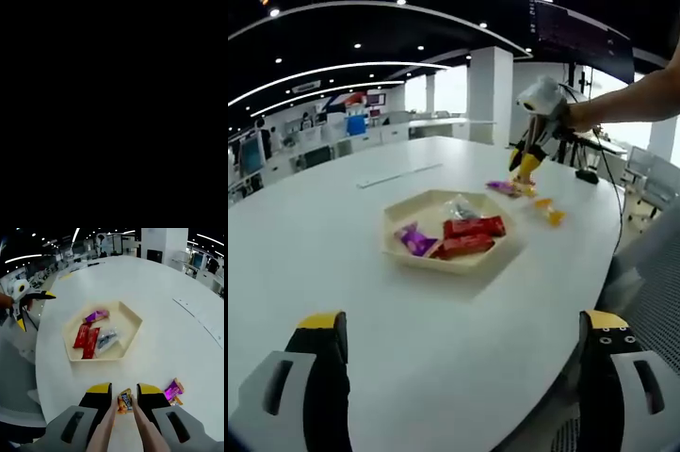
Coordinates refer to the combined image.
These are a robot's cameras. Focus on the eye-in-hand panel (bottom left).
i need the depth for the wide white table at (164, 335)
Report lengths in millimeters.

Looks like 244 millimeters.

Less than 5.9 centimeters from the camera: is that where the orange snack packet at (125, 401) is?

no

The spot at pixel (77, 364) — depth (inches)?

9.2 inches, roughly.

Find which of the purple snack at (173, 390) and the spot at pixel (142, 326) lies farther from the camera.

The spot at pixel (142, 326).

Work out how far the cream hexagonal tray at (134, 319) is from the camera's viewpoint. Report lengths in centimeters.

Approximately 26.2 centimeters.

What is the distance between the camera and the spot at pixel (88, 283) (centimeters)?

I'd say 52.4 centimeters.

